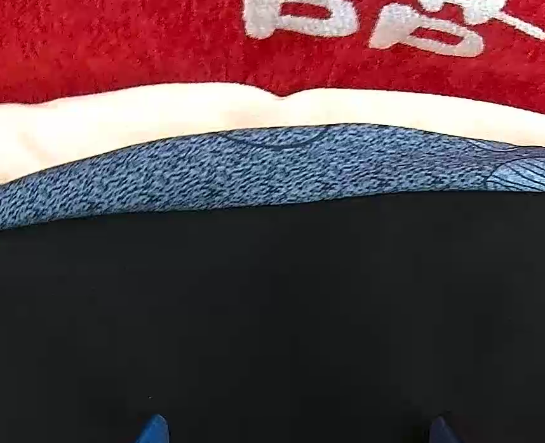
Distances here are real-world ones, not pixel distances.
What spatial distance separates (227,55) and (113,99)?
0.220 ft

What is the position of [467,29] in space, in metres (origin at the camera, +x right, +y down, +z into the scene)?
(0.100, -0.110, 0.176)

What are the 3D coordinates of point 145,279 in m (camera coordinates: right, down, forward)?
(-0.046, 0.019, 0.135)

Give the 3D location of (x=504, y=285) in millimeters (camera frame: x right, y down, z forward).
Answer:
(94, 22, 139)

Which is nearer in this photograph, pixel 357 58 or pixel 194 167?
pixel 194 167

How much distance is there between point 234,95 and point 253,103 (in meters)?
0.012

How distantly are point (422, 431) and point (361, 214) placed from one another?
0.278 ft

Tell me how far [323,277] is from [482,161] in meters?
0.097

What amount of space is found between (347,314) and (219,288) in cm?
4.6

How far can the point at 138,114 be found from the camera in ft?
0.650

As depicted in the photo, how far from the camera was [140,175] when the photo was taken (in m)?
0.145

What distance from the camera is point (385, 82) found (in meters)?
0.213

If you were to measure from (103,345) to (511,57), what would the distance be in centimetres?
24.8

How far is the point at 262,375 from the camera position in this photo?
4.74 inches

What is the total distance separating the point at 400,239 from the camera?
0.147 meters

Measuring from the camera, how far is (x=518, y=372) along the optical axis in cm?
12.0

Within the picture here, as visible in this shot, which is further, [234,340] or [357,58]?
[357,58]

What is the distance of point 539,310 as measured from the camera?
13.3 centimetres

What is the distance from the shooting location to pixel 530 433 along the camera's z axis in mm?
108

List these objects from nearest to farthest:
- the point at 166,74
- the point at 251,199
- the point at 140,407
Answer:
the point at 140,407 < the point at 251,199 < the point at 166,74

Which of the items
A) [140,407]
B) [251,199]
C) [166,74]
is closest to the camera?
[140,407]

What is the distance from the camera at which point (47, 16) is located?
0.164m

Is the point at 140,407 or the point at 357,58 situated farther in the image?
the point at 357,58
